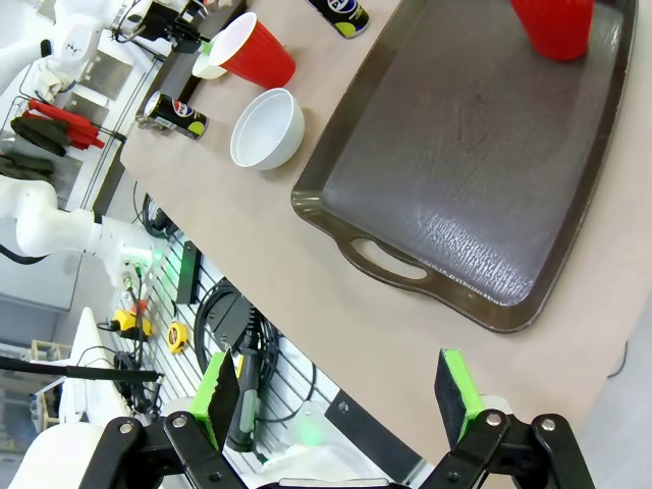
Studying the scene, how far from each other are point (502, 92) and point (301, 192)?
0.241 m

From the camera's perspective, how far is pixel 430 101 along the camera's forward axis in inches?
14.04

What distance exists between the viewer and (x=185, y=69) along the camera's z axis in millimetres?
781

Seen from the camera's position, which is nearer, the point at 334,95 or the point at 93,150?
the point at 334,95

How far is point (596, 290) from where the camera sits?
0.229 m

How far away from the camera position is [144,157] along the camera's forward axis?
32.86 inches

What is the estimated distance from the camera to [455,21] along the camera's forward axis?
0.358 metres

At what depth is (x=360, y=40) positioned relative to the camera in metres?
0.454

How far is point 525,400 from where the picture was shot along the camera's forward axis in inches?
9.55

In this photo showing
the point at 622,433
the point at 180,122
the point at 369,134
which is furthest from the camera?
the point at 180,122

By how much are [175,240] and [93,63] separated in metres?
3.808

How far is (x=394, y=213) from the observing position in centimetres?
35.3

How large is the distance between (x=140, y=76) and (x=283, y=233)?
4.365 metres

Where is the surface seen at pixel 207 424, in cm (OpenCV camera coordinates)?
(-3.7, 5.1, 9.8)

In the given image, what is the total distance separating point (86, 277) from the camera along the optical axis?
12.028ft

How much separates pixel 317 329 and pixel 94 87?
4430 millimetres

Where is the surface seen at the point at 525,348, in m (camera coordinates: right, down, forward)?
(0.151, 0.075, 0.254)

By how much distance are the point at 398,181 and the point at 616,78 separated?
0.242 m

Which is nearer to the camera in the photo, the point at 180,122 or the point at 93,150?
the point at 180,122

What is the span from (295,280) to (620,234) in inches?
12.92

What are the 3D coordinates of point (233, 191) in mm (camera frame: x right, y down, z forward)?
(-144, -92, 532)

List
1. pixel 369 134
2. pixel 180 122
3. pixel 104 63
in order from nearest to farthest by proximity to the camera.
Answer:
1. pixel 369 134
2. pixel 180 122
3. pixel 104 63

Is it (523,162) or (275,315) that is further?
(275,315)
